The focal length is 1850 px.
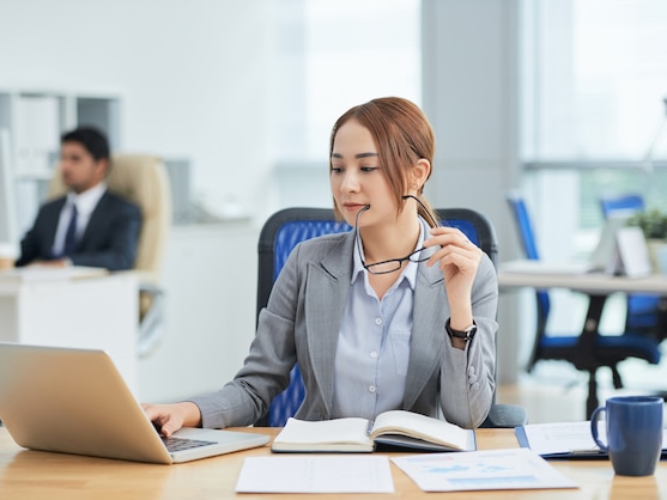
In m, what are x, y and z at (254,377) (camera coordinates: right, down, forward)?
(-0.14, 0.23, 3.33)

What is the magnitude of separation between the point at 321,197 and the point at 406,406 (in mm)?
7818

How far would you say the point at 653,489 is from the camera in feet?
7.93

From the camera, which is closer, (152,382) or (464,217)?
(464,217)

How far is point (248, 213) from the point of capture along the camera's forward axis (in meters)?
10.2

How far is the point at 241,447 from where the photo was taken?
9.18 ft

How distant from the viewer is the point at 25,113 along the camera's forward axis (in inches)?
334

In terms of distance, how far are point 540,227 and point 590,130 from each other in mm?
639

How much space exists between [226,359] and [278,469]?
7060 mm

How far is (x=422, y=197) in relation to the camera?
3468 mm

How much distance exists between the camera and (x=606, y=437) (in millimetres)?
2588

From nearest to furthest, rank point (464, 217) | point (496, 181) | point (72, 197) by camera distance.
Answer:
point (464, 217)
point (72, 197)
point (496, 181)

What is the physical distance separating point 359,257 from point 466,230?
40 centimetres

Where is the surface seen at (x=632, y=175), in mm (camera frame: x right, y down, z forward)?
(1504, -376, 9306)

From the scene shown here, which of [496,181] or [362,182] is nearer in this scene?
[362,182]

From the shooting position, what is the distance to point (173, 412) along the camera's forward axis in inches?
117

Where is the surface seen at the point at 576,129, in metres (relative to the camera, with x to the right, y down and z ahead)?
(1.24, -0.61, 9.46)

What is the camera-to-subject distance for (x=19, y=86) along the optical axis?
27.8 feet

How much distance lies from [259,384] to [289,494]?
0.92 metres

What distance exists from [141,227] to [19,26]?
1559 millimetres

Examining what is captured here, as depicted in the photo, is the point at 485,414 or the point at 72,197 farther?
the point at 72,197

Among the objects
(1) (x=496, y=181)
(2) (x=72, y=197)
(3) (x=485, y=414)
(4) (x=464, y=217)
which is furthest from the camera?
(1) (x=496, y=181)

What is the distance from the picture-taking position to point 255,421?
336 centimetres
